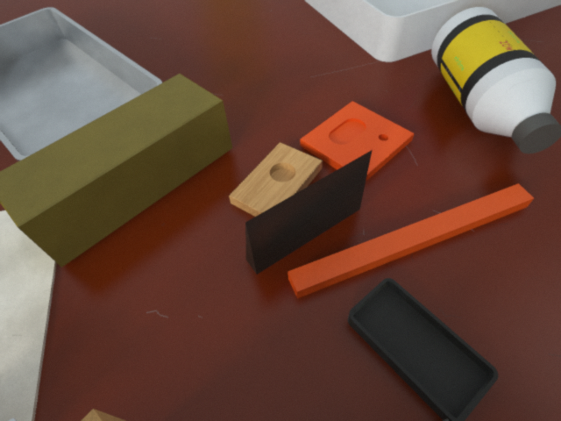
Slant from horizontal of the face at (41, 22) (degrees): 90
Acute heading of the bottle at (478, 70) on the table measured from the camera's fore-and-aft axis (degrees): 2
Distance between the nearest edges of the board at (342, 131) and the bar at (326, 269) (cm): 5
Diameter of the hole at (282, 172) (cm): 2
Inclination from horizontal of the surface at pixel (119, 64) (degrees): 90
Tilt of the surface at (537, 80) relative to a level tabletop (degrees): 34
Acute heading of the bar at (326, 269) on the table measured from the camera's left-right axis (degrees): 22
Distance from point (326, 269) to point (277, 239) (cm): 4
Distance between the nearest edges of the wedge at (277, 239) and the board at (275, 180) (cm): 1
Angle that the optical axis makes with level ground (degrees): 53
